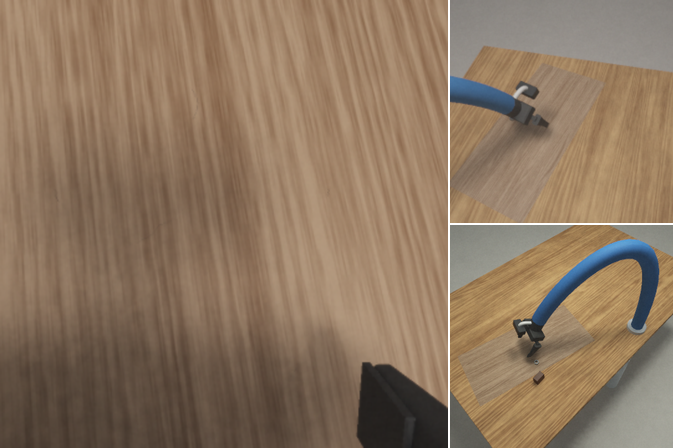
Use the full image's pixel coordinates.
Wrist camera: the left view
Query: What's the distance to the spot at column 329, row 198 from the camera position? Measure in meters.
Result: Estimated at 0.174 m.
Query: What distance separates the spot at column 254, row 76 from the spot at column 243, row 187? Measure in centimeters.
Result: Just about 3.8 cm.
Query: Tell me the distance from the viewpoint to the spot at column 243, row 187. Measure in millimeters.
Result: It's 171 mm away.
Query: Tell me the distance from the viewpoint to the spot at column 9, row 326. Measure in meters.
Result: It's roughly 0.149 m from the lens.
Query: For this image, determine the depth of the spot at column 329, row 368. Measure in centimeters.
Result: It's roughly 16.0 cm from the lens.
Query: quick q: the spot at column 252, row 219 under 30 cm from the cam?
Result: yes
